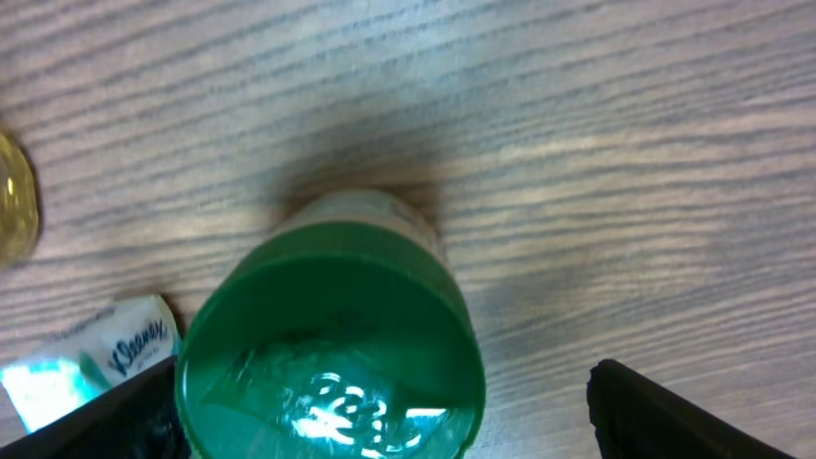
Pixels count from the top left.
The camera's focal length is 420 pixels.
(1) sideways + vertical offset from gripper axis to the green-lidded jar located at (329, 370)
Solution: Left: 14 mm / up: 15 mm.
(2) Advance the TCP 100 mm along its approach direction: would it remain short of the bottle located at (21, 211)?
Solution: Nope.
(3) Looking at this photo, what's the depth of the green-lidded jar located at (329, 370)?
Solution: 76 mm.
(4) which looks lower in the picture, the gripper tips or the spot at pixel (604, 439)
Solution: The spot at pixel (604, 439).
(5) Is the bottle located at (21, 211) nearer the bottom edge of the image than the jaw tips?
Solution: Nope.
